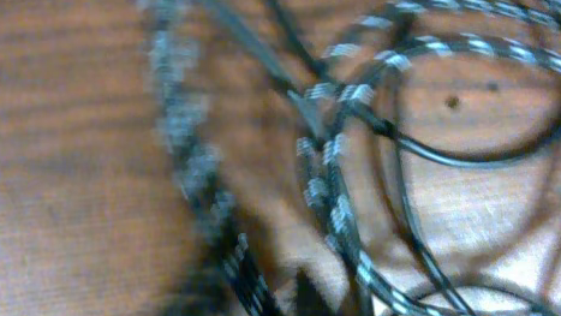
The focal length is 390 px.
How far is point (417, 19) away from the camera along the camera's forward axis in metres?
0.110

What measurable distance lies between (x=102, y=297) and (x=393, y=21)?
105 mm

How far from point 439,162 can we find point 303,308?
0.212 feet

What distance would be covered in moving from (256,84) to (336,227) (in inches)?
1.66

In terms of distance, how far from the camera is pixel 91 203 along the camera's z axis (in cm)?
9.2

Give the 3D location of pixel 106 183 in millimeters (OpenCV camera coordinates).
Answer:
(-42, 6, 92)

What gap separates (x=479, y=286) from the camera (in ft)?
0.392

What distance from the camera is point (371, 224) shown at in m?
0.110

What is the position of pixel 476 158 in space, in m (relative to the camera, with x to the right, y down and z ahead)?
(0.057, 0.000, 0.117)

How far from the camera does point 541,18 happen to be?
0.116 metres

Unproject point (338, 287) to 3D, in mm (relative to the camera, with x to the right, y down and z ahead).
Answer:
(15, 35, 108)

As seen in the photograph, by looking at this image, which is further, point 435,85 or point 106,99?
point 435,85

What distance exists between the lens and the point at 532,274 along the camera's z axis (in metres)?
0.124

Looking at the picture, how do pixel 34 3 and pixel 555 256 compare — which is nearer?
pixel 34 3

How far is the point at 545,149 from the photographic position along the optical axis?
123 millimetres

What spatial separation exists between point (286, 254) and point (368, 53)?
0.192 ft

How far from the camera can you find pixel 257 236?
10.2cm

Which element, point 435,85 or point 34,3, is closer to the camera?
point 34,3

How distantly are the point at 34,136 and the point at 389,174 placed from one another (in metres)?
0.091

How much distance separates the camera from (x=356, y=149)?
0.353ft
